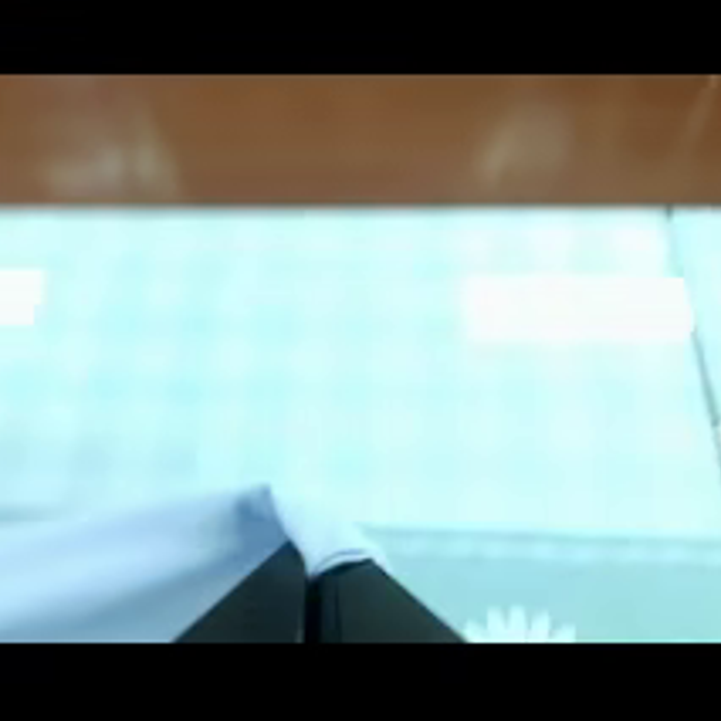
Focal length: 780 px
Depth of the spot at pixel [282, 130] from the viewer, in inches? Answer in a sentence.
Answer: The spot at pixel [282, 130] sits 34.9 inches from the camera.
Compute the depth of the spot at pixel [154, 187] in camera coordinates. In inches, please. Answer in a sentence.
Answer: The distance from the camera to the spot at pixel [154, 187] is 33.3 inches.
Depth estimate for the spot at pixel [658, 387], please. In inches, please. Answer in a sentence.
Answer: The camera is separated from the spot at pixel [658, 387] by 28.5 inches.
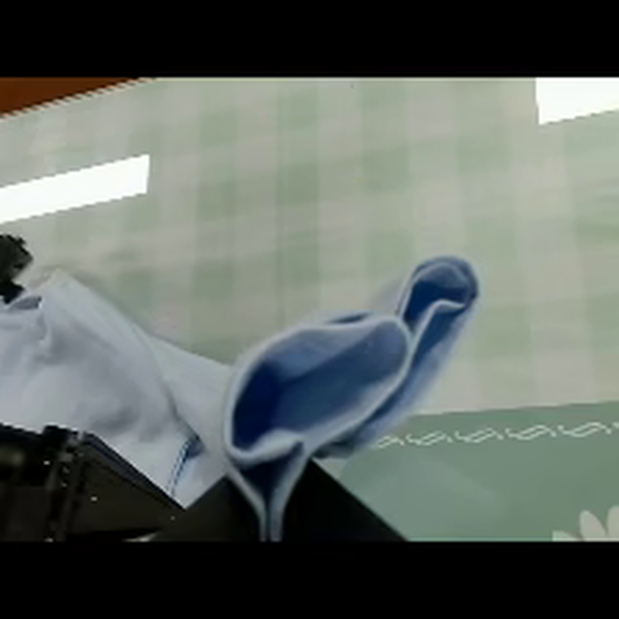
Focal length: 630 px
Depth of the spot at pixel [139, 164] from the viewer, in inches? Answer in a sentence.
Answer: The spot at pixel [139, 164] sits 24.5 inches from the camera.
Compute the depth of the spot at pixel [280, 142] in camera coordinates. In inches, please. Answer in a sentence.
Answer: The distance from the camera to the spot at pixel [280, 142] is 22.7 inches.
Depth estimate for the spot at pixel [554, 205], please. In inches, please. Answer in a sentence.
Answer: The camera is separated from the spot at pixel [554, 205] by 18.9 inches.
